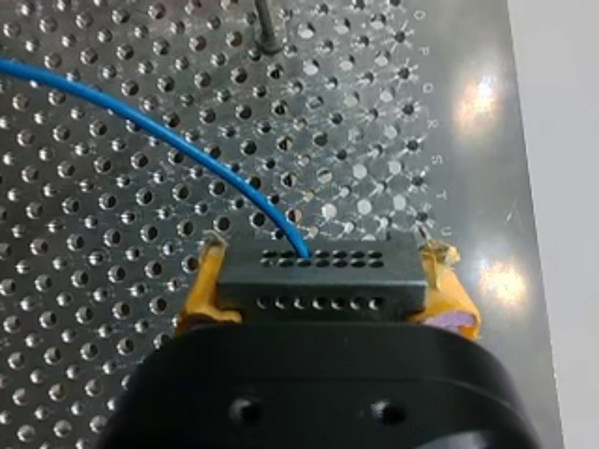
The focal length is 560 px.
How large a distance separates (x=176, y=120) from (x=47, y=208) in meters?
0.087

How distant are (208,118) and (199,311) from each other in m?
0.236

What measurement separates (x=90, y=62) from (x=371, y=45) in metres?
0.161

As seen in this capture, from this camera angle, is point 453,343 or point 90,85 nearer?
point 453,343

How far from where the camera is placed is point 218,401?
74 mm

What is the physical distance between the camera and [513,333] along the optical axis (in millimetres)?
318

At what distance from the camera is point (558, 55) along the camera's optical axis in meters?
0.329

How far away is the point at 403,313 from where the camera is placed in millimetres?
113

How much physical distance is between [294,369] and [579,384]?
0.302 meters

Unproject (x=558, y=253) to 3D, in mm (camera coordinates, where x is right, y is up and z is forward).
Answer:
(152, -17, 324)

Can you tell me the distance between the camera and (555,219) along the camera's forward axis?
324 mm

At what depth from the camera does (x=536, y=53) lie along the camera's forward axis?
329 millimetres

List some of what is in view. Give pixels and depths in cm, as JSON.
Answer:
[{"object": "connector", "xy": [319, 290], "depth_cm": 11.0}]

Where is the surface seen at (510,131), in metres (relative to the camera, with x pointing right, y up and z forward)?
(0.121, 0.053, 0.322)

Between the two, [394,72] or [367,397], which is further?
[394,72]

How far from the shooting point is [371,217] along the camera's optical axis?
12.62 inches

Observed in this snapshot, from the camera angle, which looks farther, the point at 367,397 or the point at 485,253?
the point at 485,253

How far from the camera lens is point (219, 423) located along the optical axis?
0.071 m
